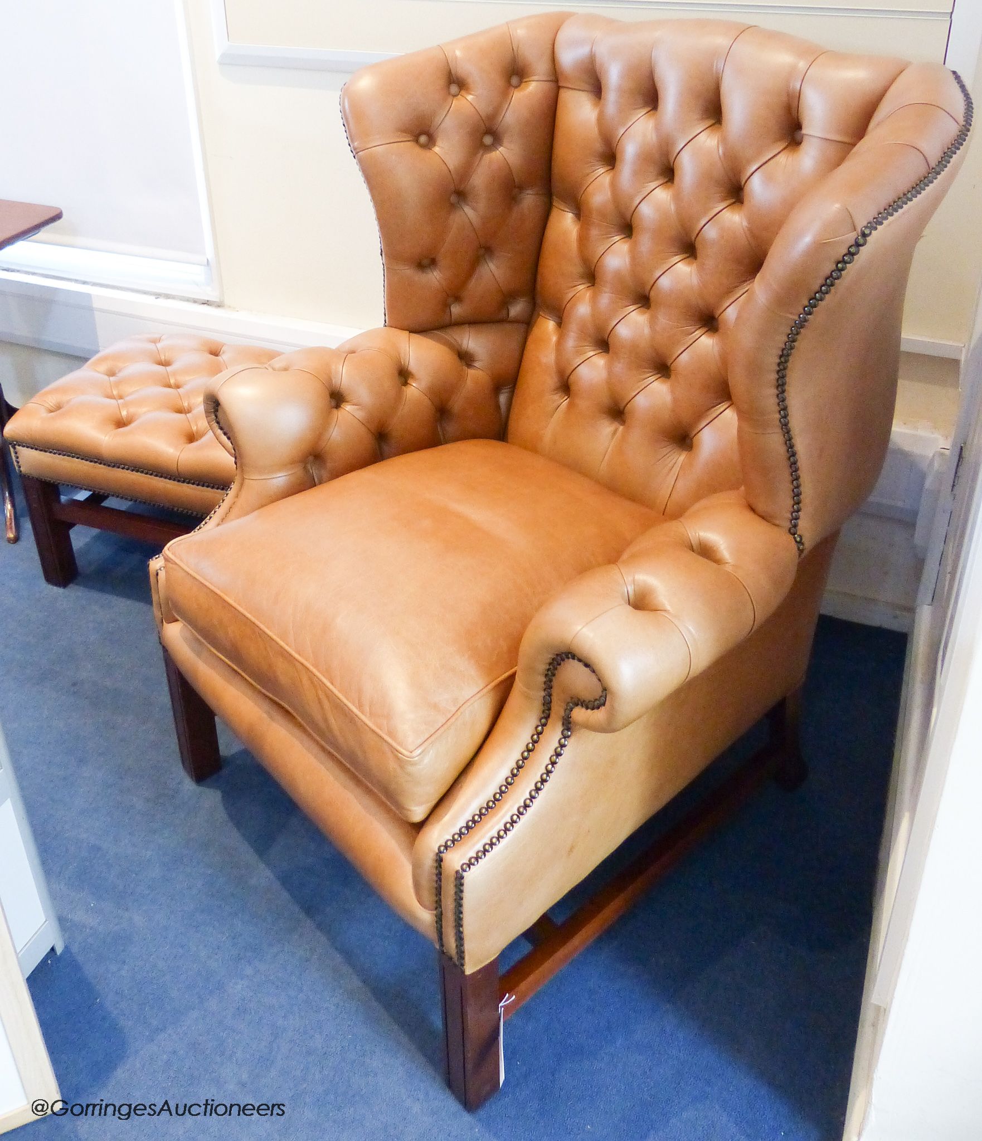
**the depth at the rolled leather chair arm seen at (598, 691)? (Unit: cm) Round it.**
150 cm from the camera.

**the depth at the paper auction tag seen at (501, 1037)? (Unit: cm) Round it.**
175 cm from the camera.

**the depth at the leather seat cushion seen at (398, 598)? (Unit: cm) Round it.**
170 cm from the camera.

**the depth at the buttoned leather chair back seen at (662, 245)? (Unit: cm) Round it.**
191 cm from the camera.

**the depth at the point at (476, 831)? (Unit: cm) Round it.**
156 cm from the camera.

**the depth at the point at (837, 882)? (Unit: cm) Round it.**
199 cm from the camera.

